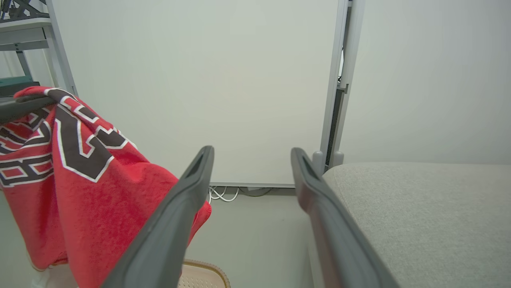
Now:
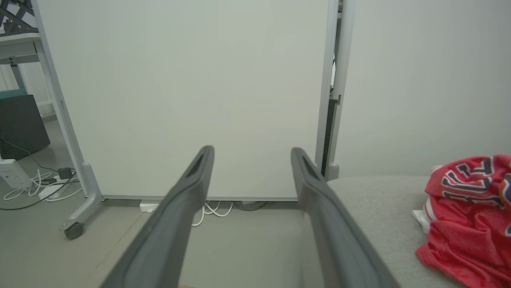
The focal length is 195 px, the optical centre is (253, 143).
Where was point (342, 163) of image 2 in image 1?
[347, 150]
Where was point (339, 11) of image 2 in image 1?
[349, 0]
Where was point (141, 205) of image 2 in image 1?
hidden
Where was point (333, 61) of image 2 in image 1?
[342, 51]
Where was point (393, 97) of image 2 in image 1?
[398, 87]
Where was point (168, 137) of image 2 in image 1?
[176, 125]
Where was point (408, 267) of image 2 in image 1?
[412, 239]
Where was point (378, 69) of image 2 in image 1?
[385, 59]
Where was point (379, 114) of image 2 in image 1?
[384, 104]
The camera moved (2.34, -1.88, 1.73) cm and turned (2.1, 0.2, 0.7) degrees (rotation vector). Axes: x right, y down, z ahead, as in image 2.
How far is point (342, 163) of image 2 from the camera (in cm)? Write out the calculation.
Same point in image 1: (347, 150)
Lens distortion: small
Without the rotation = (347, 150) rotated by (-2.1, -0.2, -0.7) degrees = (346, 156)
Shift in y = 156 - 163 = -7 px, too small to triangulate
Estimated depth ≈ 75.3 cm
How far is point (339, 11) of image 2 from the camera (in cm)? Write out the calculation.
Same point in image 1: (349, 0)
Lens distortion: small
Without the rotation = (349, 0) rotated by (-2.1, -0.2, -0.7) degrees = (344, 10)
Shift in x = 344 - 339 = 5 px, too small to triangulate
Estimated depth ≈ 57.3 cm
